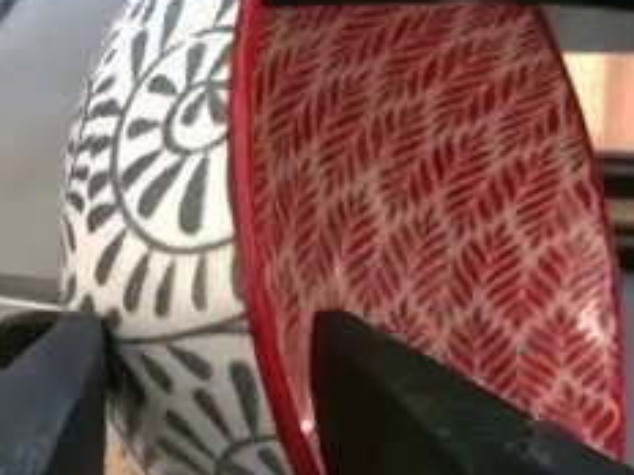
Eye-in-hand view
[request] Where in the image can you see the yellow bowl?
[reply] Not in frame
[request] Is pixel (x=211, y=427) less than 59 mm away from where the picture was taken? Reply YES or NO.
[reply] NO
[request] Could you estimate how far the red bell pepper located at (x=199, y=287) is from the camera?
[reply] Not in frame
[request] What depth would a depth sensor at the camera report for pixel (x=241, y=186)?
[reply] Roughly 93 mm
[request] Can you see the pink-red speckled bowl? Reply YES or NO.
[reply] YES
